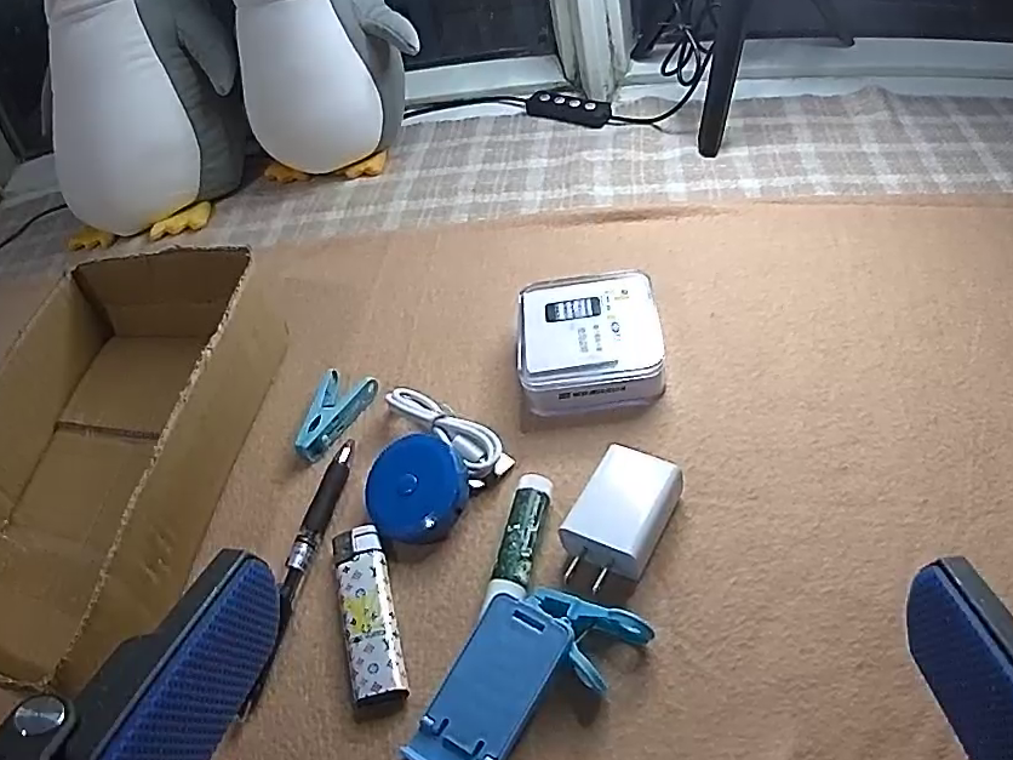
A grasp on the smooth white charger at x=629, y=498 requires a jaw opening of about 4 cm.
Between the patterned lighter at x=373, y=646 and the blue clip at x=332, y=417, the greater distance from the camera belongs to the blue clip.
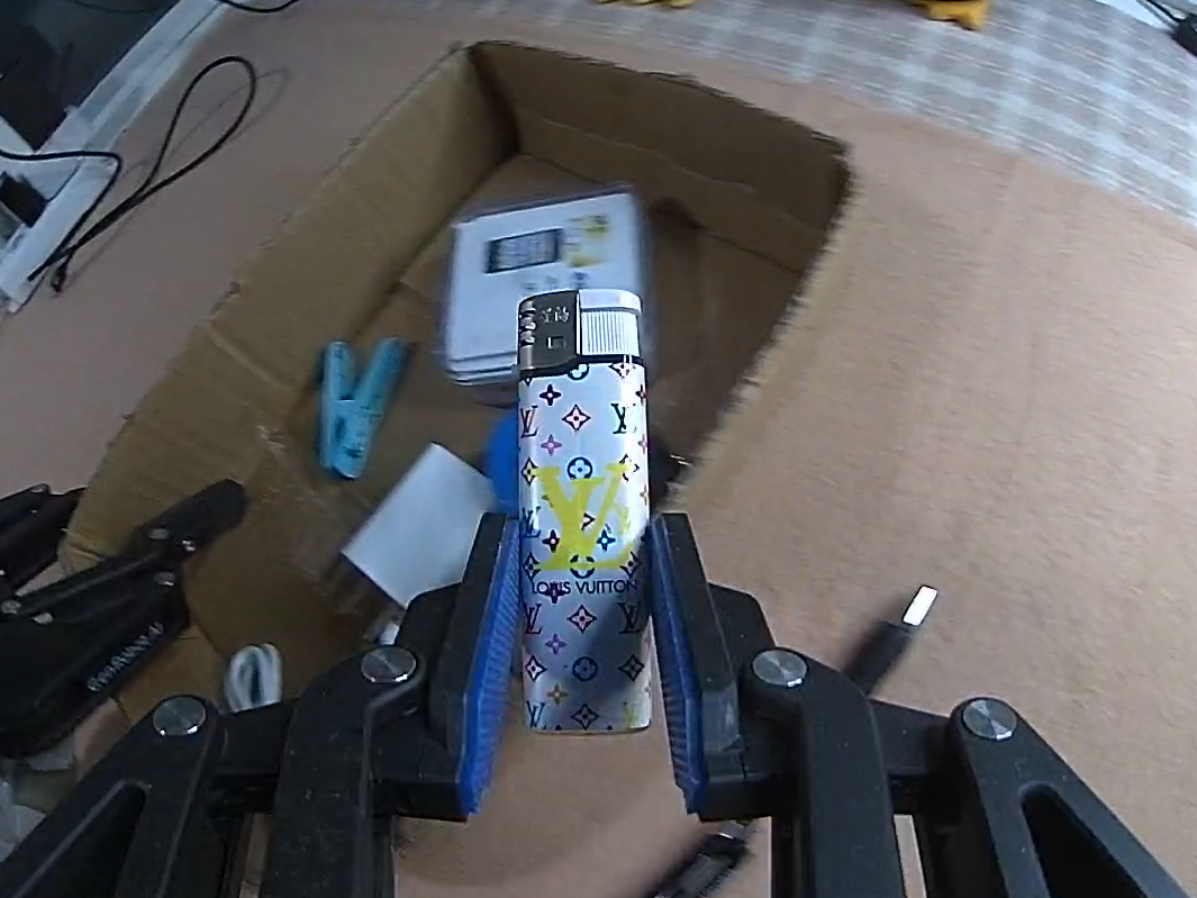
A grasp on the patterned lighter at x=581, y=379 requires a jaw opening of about 2 cm.
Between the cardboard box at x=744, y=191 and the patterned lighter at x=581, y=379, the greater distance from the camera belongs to the cardboard box.
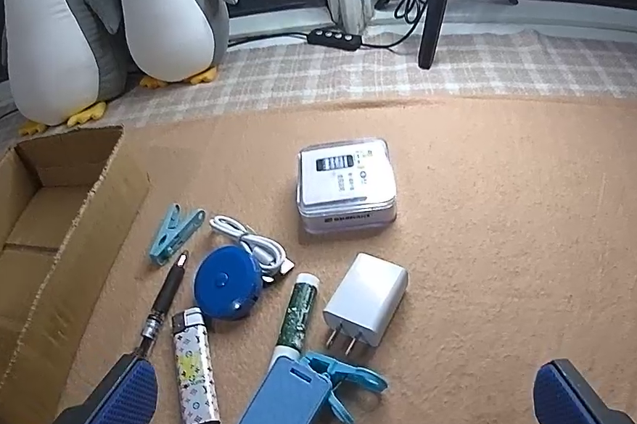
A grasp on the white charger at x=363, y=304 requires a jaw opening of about 4 cm.
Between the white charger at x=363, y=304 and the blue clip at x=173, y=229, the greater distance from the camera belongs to the blue clip.
